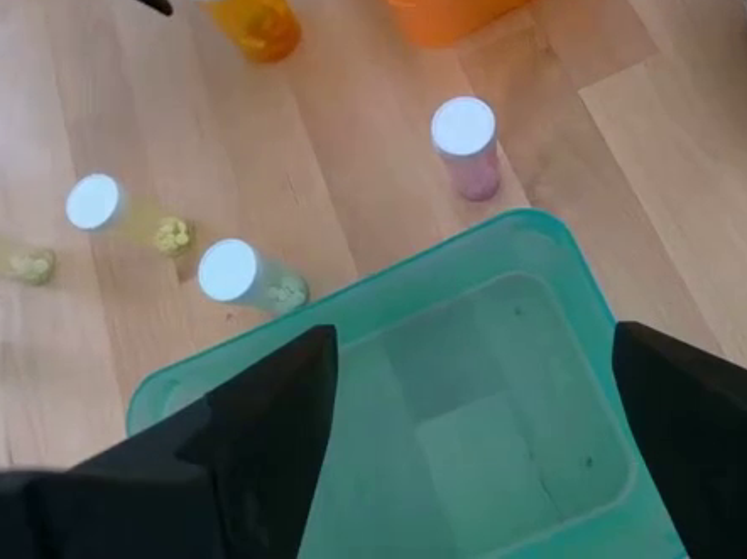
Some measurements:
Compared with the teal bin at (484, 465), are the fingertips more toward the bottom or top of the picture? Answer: The fingertips are nearer the top of the picture than the teal bin at (484, 465).
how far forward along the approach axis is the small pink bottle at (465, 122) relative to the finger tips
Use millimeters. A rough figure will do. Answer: 133 mm along the approach axis.
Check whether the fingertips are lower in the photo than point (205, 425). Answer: No.
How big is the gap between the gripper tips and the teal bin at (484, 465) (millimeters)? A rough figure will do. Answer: About 159 mm from the teal bin at (484, 465).
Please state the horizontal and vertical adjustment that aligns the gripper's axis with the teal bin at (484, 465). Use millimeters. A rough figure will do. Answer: It's 15 mm right and 121 mm down.
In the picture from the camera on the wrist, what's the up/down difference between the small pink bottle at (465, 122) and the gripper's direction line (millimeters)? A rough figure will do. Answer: You need 28 mm up.
